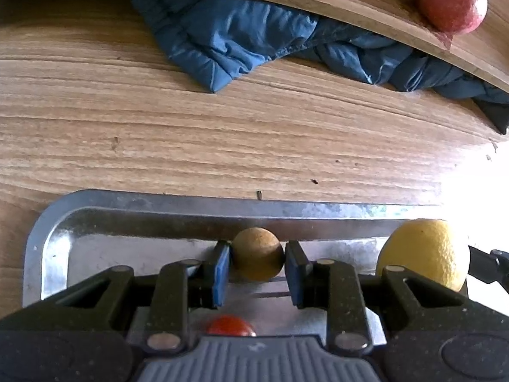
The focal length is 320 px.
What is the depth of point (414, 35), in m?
0.212
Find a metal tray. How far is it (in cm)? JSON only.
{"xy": [52, 229], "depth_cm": 13.6}
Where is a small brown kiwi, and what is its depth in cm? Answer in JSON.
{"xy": [256, 253], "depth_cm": 13.7}
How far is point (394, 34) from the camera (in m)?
0.212
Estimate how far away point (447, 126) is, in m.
0.282
